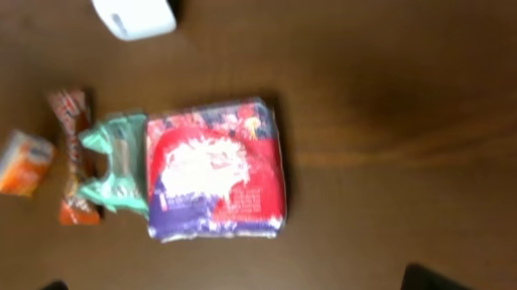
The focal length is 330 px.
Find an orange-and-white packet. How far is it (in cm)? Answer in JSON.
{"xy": [15, 175], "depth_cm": 38.7}
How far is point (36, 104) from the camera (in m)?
0.456
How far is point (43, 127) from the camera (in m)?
0.446
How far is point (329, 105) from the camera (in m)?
0.343
